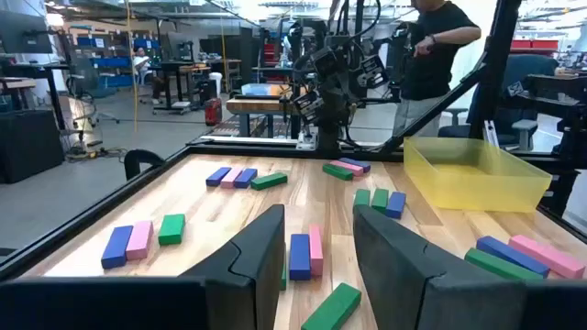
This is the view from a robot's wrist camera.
How does the arm need to move the fingertips, in the gripper frame, to reach the pink block at (563, 264) (inches)? No need to be exact. Return JSON. Positive means left and down and forward.

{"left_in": -12, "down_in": 7, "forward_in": 8}

Relative to the gripper's current aim, how far over and up or down is the green block at (331, 315) (inches)? No need to be exact. Return JSON. Use signs: + is left and down.

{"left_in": -1, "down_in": 7}

Please state the horizontal and vertical adjustment that aligns the gripper's axis with the blue block at (115, 252). Give it in inches. No need to be exact. Return JSON. Count left and down as positive.

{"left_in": 9, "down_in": 7}

From the tips of the fingers, how far forward along the approach axis is the green block at (331, 315) (inches)? No need to be exact. Return JSON.

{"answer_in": 5}

How far ahead of the fingertips is the blue block at (115, 252), measured along the gripper's pointing direction (inches)? No need to be exact. Return JSON.

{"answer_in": 8}

